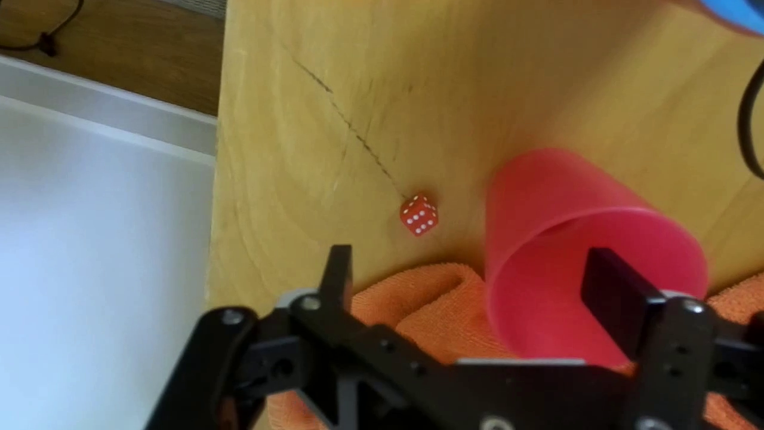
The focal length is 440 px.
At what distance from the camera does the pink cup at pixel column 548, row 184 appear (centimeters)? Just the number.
17.4
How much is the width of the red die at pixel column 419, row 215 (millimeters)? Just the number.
19
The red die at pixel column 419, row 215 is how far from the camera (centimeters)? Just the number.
22.8
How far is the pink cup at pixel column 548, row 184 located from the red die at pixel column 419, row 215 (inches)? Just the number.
2.9
